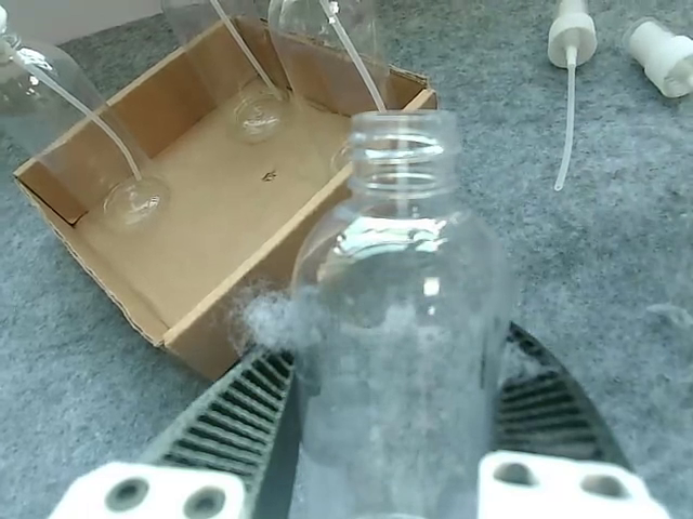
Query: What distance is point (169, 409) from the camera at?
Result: approx. 20.1 centimetres
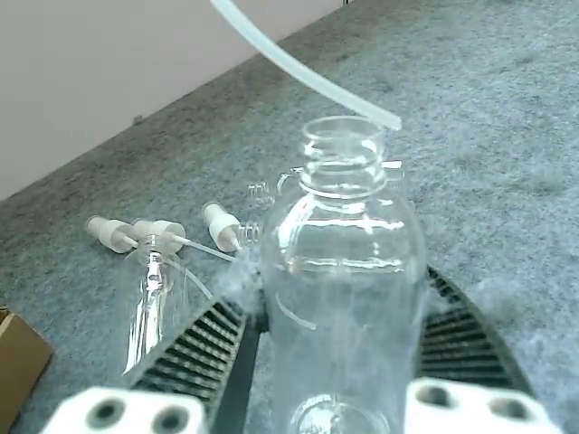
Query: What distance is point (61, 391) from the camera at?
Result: approx. 23.6 centimetres
